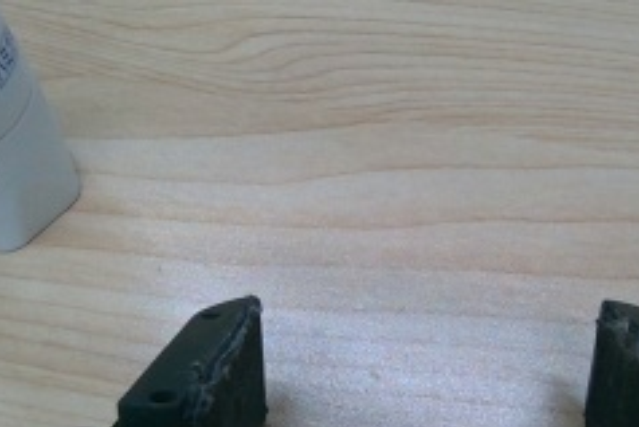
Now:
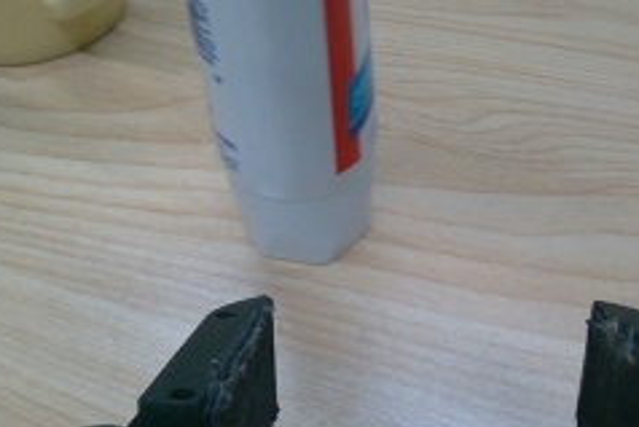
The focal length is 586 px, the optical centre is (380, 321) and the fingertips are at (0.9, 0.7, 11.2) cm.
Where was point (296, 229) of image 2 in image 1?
out of view
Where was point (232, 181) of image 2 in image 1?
out of view
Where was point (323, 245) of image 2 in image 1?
out of view
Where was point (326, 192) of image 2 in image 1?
out of view
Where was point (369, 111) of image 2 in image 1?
out of view
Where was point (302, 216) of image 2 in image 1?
out of view
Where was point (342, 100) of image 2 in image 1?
out of view
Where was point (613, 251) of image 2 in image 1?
[381, 191]
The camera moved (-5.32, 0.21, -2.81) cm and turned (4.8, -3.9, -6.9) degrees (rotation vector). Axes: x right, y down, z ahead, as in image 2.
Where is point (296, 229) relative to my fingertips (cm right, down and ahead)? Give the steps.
Match in image 1: out of view, so can't triangulate
Estimated depth ~ 14.6 cm
Right of the camera = (x - centre x) * depth / focal length = (296 - 380) * 14.6 / 586 = -2.1 cm
Down from the camera = (y - centre y) * depth / focal length = (229 - 321) * 14.6 / 586 = -2.3 cm
From the fingertips = (right, down, depth) - fingertips = (-2.1, -2.3, 14.6) - (0.9, 0.7, 11.2) = (-3.0, -3.0, 3.4) cm
Would the fingertips close on that exact spot? no
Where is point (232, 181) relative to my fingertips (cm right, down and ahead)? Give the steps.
Match in image 1: out of view, so can't triangulate
Estimated depth ~ 14.1 cm
Right of the camera = (x - centre x) * depth / focal length = (232 - 380) * 14.1 / 586 = -3.6 cm
Down from the camera = (y - centre y) * depth / focal length = (181 - 321) * 14.1 / 586 = -3.4 cm
From the fingertips = (right, down, depth) - fingertips = (-3.6, -3.4, 14.1) - (0.9, 0.7, 11.2) = (-4.5, -4.1, 2.9) cm
Would the fingertips close on that exact spot? no
